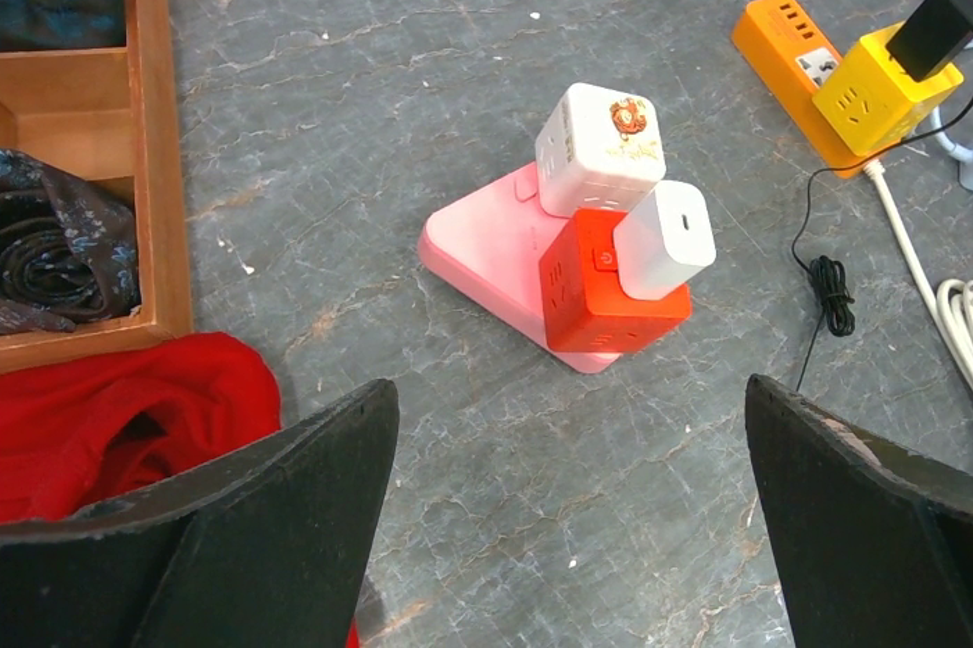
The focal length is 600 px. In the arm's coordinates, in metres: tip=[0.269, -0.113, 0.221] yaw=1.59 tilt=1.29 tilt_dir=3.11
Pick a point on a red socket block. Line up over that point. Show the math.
Red socket block: at (598, 321)
Going straight down, the gripper lands at: (509, 493)
Offset right in the picture ≈ 0.034 m
Offset up in the picture ≈ 0.071 m
Picture right, in the arm's axes = (cos(yaw), sin(yaw)) = (cos(1.59), sin(1.59)) = (-0.019, 1.000)
Picture up, in the arm's axes = (-sin(yaw), cos(yaw)) = (-1.000, -0.019)
Move = offset right × picture right + offset up × picture up = 0.034 × (-0.019, 1.000) + 0.071 × (-1.000, -0.019) = (-0.072, 0.033) m
New position = tip + move = (0.269, -0.113) + (-0.072, 0.033) = (0.197, -0.080) m
Distance to move = √((-0.072)² + 0.033²) = 0.079 m
Lined up before the move (within 0.02 m)? 0.079 ≥ 0.02, so no
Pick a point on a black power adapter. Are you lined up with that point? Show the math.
Black power adapter: at (954, 13)
Going straight down, the gripper lands at: (509, 493)
Offset right in the picture ≈ 0.245 m
Offset up in the picture ≈ 0.261 m
Picture right, in the arm's axes = (cos(yaw), sin(yaw)) = (cos(1.59), sin(1.59)) = (-0.019, 1.000)
Picture up, in the arm's axes = (-sin(yaw), cos(yaw)) = (-1.000, -0.019)
Move = offset right × picture right + offset up × picture up = 0.245 × (-0.019, 1.000) + 0.261 × (-1.000, -0.019) = (-0.266, 0.240) m
New position = tip + move = (0.269, -0.113) + (-0.266, 0.240) = (0.003, 0.127) m
Distance to move = √((-0.266)² + 0.240²) = 0.358 m
Lined up (within 0.02 m)? 0.358 ≥ 0.02, so no
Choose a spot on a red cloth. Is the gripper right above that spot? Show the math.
Red cloth: at (71, 447)
Going straight down, the gripper lands at: (509, 493)
Offset right in the picture ≈ -0.179 m
Offset up in the picture ≈ 0.004 m
Picture right, in the arm's axes = (cos(yaw), sin(yaw)) = (cos(1.59), sin(1.59)) = (-0.019, 1.000)
Picture up, in the arm's axes = (-sin(yaw), cos(yaw)) = (-1.000, -0.019)
Move = offset right × picture right + offset up × picture up = -0.179 × (-0.019, 1.000) + 0.004 × (-1.000, -0.019) = (-0.001, -0.179) m
New position = tip + move = (0.269, -0.113) + (-0.001, -0.179) = (0.268, -0.292) m
Distance to move = √((-0.001)² + (-0.179)²) = 0.179 m
Lined up (within 0.02 m)? 0.179 ≥ 0.02, so no
